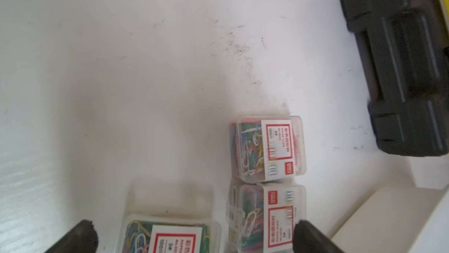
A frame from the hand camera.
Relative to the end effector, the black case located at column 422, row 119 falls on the right.
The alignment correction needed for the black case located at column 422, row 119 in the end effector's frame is 262 millimeters to the right and 20 millimeters down.
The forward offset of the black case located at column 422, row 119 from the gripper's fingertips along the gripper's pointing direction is 146 millimeters.
